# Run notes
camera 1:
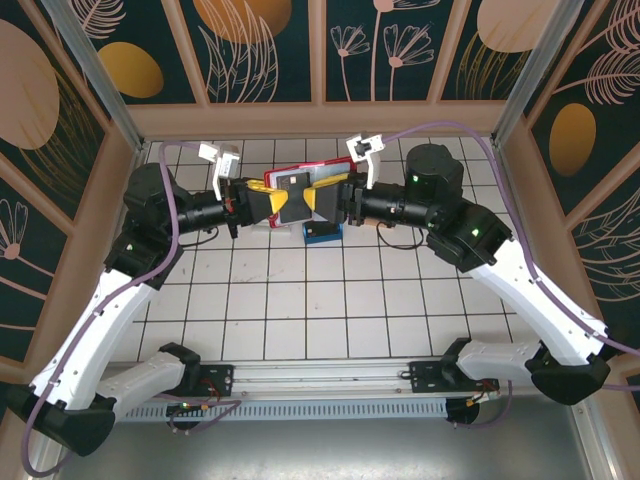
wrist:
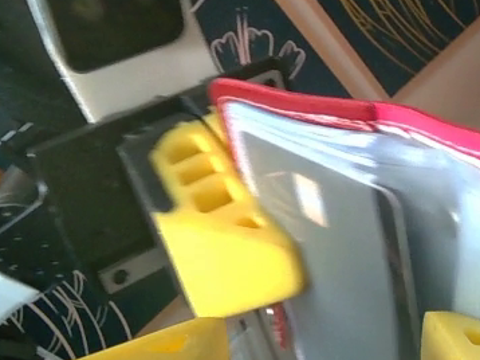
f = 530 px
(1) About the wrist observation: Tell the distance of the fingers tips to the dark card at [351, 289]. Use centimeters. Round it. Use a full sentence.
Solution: From the end effector fingertips to the dark card at [351, 289] it is 2cm.
